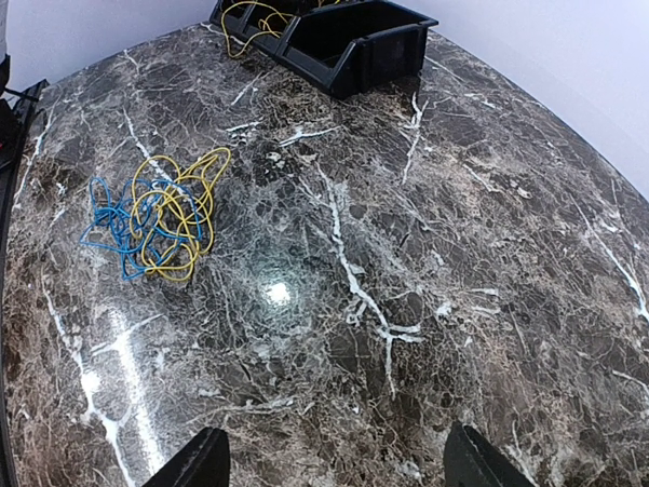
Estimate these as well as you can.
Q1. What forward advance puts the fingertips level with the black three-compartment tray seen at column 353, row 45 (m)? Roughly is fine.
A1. Counting only the direction the gripper points, the black three-compartment tray seen at column 353, row 45 is ahead of the jaw tips by 0.36 meters.

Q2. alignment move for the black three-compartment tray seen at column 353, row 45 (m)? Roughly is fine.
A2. To center the black three-compartment tray seen at column 353, row 45 on the tool axis, the gripper moves 0.02 meters right and 0.14 meters up.

